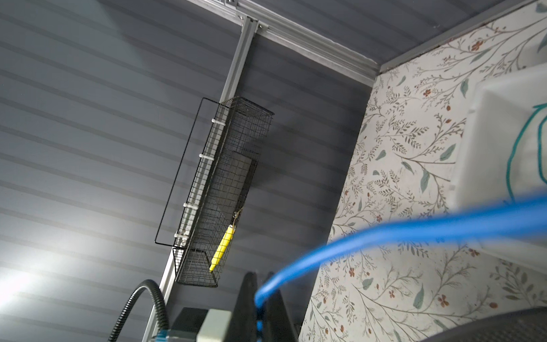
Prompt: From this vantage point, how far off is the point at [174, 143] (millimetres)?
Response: 572 mm.

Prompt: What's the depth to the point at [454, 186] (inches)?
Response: 10.9 in.

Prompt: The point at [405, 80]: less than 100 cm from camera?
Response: Yes.

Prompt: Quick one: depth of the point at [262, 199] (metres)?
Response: 0.641 m.

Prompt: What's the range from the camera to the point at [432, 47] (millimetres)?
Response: 477 mm.

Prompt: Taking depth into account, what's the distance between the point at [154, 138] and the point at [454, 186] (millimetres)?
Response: 595 mm.

